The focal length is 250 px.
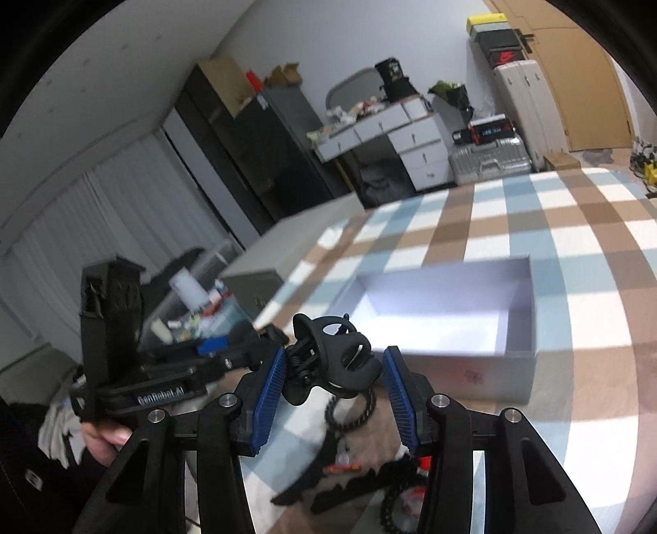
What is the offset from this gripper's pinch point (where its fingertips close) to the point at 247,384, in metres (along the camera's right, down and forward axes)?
(-0.034, 0.001, -0.043)

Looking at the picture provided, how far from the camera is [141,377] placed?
0.125 meters

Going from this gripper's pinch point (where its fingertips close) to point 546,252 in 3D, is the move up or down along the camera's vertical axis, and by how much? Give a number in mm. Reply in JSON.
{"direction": "up", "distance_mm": 75}

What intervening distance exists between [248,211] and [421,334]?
292.1 centimetres

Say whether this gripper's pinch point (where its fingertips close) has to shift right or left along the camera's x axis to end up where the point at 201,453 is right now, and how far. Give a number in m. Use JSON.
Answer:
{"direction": "left", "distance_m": 0.038}

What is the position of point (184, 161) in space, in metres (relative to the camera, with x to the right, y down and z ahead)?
(-1.998, -1.638, 2.618)

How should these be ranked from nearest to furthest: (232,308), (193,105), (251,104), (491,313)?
(491,313), (232,308), (251,104), (193,105)

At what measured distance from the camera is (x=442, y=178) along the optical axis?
1500 millimetres

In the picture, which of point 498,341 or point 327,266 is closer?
point 498,341

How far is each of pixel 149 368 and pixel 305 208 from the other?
228.6cm

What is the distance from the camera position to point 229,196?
107.34 inches

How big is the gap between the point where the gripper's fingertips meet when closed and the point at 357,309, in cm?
14.6

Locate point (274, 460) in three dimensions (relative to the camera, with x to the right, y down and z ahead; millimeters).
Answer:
(-61, 173, 202)

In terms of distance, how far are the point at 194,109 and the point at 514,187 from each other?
306.6cm

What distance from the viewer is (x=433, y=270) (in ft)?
0.715

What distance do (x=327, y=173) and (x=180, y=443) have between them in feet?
7.116

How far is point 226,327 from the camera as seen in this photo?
0.888 meters

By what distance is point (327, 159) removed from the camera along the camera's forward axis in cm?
183.0

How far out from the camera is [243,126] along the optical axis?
1.878 m

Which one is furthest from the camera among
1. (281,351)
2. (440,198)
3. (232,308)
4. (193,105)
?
(193,105)

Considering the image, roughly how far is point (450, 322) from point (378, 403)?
4.16 inches

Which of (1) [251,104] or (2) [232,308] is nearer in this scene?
(2) [232,308]

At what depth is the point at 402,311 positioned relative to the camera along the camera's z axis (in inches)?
10.90

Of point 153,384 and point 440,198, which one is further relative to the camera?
point 440,198

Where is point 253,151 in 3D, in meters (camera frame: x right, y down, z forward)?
(-0.777, -1.268, 2.065)

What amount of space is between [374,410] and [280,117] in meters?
2.129

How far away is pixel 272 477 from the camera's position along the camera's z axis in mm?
185
